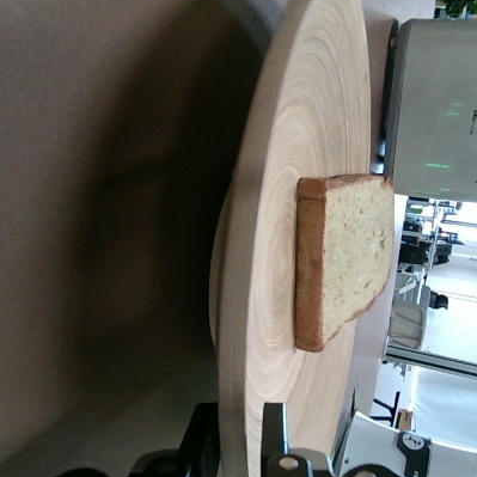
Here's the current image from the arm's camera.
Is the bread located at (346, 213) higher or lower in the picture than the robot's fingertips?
Higher
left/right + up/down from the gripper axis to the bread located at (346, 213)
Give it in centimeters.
Right 5.5 centimeters, up 7.7 centimeters
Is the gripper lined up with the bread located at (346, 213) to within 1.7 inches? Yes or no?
No
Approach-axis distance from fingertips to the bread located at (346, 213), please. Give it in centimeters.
Roughly 12.0 centimeters
